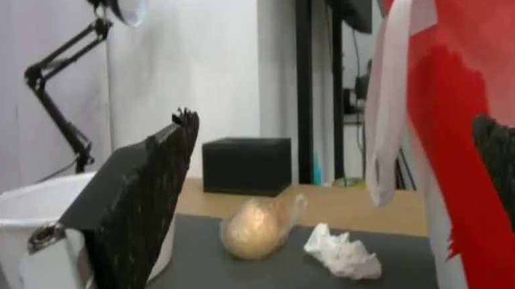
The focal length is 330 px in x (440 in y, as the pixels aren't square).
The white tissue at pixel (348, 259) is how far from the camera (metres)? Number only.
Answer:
0.435
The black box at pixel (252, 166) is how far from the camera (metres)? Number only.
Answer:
0.784
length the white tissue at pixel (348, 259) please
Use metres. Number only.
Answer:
0.119
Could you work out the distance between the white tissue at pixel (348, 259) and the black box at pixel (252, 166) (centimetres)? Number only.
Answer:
40.0
